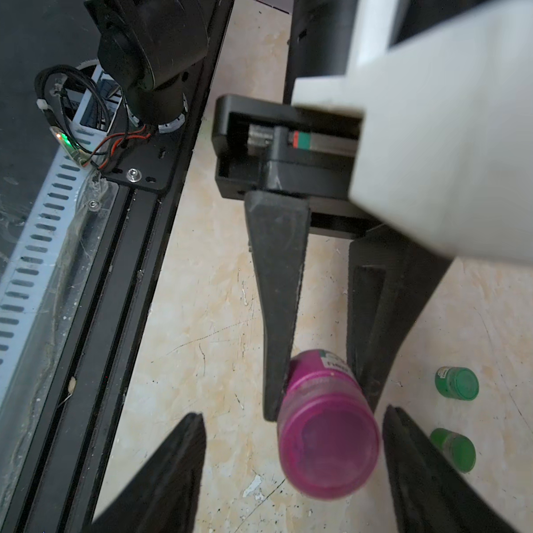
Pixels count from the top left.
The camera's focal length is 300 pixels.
[request] Would it be false to say the magenta paint jar near column 328, row 431 is to the left of the green jar near column 458, row 385 from the camera's view?
[reply] no
[request] Suppose a hand passes sideways just in front of the lens, blocking the magenta paint jar near column 328, row 431 earlier than the green jar near column 458, row 385. From which side, left or right, did it enter?
[reply] left
[request] If the magenta paint jar near column 328, row 431 were moved to exactly where the green jar near column 458, row 385 is, would it look bigger in the photo?
[reply] no
